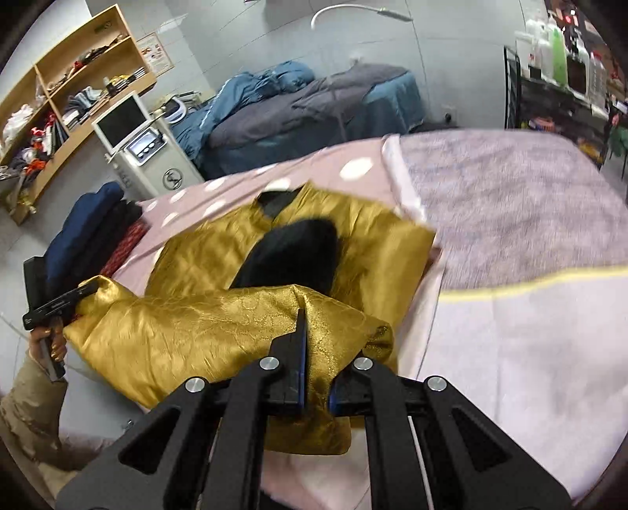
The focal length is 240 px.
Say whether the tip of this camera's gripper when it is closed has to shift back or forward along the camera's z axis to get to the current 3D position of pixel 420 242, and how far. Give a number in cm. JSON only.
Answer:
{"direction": "forward", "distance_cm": 12.0}

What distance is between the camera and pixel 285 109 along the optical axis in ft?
2.929

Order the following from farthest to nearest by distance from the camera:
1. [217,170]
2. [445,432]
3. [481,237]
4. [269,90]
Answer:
1. [217,170]
2. [269,90]
3. [481,237]
4. [445,432]

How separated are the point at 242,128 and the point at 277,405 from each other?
1392 millimetres

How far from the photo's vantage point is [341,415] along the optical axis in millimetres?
65

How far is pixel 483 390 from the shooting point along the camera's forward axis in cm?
15.9

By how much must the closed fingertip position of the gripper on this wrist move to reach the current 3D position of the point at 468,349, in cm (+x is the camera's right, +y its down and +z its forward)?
(15.5, 5.9, 6.4)

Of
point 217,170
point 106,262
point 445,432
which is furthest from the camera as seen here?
point 217,170

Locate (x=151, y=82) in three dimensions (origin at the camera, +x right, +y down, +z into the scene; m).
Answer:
(-1.134, -1.204, 1.060)

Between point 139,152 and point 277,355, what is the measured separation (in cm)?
155.9

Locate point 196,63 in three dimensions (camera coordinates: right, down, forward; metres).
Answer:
(-1.342, -2.189, 1.846)

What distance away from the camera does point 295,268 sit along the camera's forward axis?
0.253 metres

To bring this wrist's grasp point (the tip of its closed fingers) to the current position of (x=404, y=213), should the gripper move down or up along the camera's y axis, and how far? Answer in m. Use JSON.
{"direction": "up", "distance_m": 0.099}

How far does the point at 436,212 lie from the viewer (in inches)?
12.62

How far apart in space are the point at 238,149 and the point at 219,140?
19.3 cm

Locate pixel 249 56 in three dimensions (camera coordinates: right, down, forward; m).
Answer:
(-0.550, -1.699, 1.483)

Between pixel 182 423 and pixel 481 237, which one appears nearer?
pixel 182 423

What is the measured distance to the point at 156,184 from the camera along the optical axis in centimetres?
120.6

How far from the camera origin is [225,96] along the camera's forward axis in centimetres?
141.1

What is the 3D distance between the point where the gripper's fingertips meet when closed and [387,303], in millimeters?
117

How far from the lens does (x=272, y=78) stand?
1.258m

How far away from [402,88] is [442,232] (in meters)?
0.840

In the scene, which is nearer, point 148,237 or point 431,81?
point 148,237

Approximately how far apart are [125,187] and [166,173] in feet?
1.213

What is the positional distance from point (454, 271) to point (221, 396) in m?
0.280

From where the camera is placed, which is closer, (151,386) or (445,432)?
(445,432)

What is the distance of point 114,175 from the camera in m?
1.146
